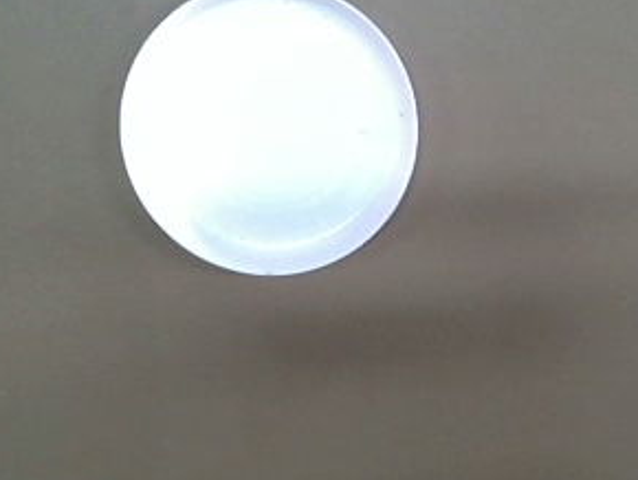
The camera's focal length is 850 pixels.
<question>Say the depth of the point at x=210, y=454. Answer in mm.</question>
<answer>603 millimetres</answer>
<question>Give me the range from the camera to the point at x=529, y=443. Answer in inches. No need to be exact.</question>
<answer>23 inches</answer>
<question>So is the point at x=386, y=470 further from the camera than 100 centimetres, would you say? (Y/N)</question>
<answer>N</answer>
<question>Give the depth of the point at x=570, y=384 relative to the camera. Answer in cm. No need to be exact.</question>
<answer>58 centimetres</answer>
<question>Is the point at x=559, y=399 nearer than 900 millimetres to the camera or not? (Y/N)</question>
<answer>Y</answer>
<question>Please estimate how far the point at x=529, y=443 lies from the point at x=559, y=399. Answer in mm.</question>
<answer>39 millimetres</answer>
